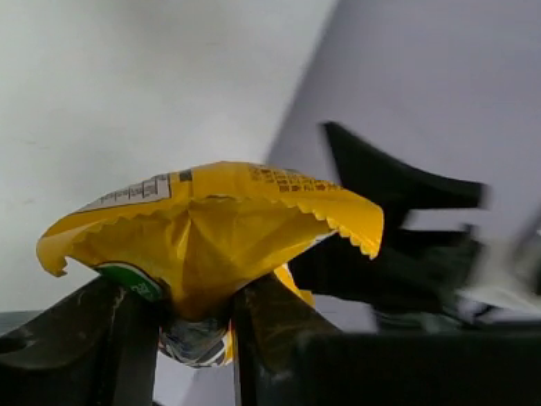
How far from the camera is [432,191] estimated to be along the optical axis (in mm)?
391

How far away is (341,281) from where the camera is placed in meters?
0.339

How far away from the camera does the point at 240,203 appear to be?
3.88 inches

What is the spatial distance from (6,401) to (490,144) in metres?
0.668

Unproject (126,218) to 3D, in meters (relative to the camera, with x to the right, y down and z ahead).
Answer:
(-0.026, 0.003, 0.096)

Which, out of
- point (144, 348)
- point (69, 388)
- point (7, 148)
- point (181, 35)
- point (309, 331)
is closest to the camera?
point (69, 388)

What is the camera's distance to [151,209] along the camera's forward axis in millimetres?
96

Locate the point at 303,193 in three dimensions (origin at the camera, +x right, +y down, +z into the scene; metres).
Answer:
(0.006, -0.002, 0.102)

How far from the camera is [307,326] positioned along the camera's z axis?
85 mm

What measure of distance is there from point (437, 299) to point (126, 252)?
0.816ft

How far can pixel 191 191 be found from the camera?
0.324ft

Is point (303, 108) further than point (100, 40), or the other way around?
point (303, 108)

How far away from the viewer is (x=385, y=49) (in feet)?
2.335

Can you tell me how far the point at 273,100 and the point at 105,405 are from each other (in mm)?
600

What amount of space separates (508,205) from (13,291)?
52.8cm

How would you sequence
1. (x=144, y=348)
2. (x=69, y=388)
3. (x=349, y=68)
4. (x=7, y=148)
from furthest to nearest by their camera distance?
(x=349, y=68) > (x=7, y=148) > (x=144, y=348) > (x=69, y=388)

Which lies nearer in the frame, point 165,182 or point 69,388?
point 69,388

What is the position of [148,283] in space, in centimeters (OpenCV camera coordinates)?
(-2.3, 1.5, 10.3)

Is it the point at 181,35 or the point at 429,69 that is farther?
the point at 429,69

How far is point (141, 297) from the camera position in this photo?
0.112m

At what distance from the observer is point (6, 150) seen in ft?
1.285

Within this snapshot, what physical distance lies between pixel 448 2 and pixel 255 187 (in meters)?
0.669

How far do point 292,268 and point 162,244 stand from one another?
0.260 metres
